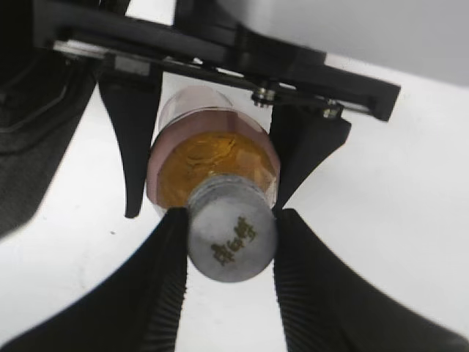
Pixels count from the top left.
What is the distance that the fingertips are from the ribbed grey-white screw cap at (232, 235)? 12 millimetres
